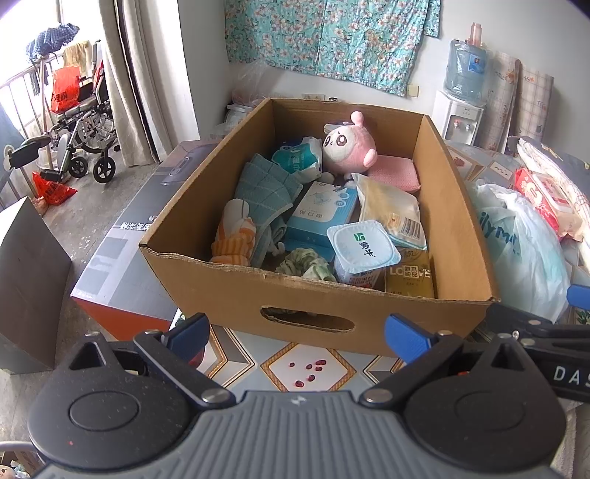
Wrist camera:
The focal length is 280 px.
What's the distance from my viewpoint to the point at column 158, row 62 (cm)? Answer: The point at column 158, row 62 sits about 112.7 centimeters away.
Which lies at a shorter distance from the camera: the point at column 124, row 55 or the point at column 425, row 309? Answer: The point at column 425, row 309 is in front.
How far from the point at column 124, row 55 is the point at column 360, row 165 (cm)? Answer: Looks like 152.3 centimeters.
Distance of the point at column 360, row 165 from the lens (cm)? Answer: Somewhere near 39.4 centimeters.
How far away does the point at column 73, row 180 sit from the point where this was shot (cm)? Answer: Around 155.2 centimeters.
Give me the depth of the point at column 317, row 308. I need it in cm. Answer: Estimated at 19.9 centimeters.
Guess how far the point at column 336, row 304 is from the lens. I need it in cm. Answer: Approximately 19.1 centimeters.
